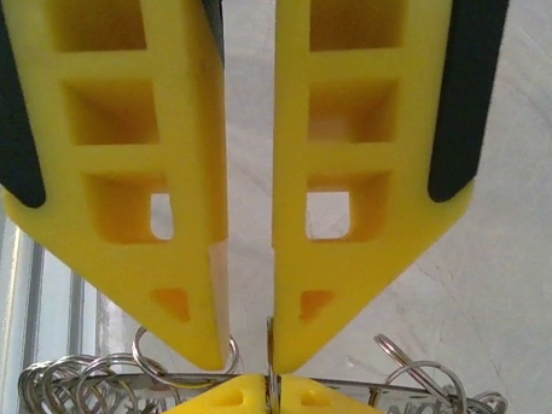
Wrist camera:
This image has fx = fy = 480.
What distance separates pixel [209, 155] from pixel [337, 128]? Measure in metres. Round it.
0.02 metres.
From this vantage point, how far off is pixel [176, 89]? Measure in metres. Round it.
0.06 metres.
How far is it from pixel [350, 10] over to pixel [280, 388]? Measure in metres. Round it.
0.06 metres.
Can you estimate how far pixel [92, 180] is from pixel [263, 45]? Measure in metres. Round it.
0.38 metres.
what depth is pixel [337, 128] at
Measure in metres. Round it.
0.07 metres.
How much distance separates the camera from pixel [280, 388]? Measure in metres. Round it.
0.08 metres.
